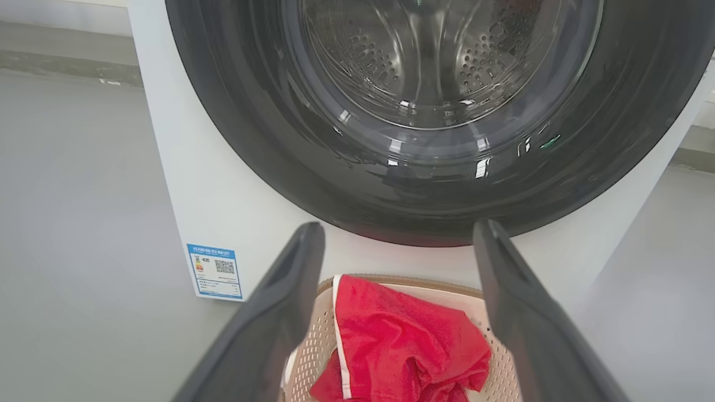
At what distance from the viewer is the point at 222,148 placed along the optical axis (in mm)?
474

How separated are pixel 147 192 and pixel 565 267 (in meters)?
0.77

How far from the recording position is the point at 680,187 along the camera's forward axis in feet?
3.86

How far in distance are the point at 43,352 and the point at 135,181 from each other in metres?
0.37

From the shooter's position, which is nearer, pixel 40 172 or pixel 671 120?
pixel 671 120

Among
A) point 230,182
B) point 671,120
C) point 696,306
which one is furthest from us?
point 696,306

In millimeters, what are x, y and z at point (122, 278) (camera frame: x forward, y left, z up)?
(641, 370, -122)

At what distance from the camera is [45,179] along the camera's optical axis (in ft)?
2.59

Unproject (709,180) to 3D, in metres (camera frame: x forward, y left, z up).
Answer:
(1.232, -1.271, 0.075)

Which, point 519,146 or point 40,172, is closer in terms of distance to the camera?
point 519,146

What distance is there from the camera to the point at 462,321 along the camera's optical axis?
53.6 cm

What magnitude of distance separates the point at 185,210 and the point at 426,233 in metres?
0.33

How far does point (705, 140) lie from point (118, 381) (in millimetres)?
1780

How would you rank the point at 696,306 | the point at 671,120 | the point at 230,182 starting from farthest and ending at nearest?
the point at 696,306 > the point at 230,182 > the point at 671,120

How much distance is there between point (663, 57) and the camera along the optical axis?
1.095 feet

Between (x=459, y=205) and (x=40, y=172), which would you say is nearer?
(x=459, y=205)

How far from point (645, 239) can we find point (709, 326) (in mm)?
271

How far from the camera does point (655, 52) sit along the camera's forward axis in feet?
1.10

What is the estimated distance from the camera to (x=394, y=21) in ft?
1.31

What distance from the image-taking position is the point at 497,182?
0.46 meters

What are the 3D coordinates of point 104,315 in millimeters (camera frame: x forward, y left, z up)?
(588, 365, -166)

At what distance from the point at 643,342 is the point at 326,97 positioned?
738mm

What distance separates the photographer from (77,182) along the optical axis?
79.5 centimetres
